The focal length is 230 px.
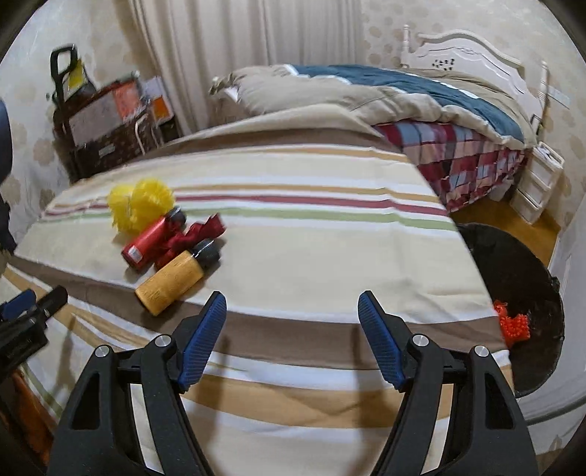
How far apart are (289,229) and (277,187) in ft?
0.21

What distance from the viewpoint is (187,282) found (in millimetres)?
143

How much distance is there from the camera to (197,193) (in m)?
0.24

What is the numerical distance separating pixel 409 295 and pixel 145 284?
0.18m

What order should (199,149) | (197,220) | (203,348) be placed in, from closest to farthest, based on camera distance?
(203,348) → (197,220) → (199,149)

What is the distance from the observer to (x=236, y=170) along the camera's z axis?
26.5 cm

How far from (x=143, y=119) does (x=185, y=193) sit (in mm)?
1190

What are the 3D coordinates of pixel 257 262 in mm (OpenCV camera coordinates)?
(-26, 18, 167)

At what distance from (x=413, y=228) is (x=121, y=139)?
1.17 meters

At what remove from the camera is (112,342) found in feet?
0.39

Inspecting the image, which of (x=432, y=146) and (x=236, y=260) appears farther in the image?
(x=432, y=146)

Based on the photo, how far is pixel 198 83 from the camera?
141.0 centimetres

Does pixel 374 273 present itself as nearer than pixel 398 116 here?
Yes

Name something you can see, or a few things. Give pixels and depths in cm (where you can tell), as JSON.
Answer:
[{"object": "black trash bin", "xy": [522, 295]}, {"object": "bunched quilt", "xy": [367, 91], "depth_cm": 38.3}, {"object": "red bottle", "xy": [152, 243], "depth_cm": 16.8}, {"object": "yellow bottle", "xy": [174, 283], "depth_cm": 13.7}, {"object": "white headboard", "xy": [467, 46]}, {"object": "orange foam net", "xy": [513, 324]}]

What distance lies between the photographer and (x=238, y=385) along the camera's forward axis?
10.6 cm

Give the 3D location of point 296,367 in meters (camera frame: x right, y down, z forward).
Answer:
(0.002, 0.072, 0.113)

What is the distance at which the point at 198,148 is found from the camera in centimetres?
32.5

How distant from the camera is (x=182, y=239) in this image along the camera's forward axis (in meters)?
0.17
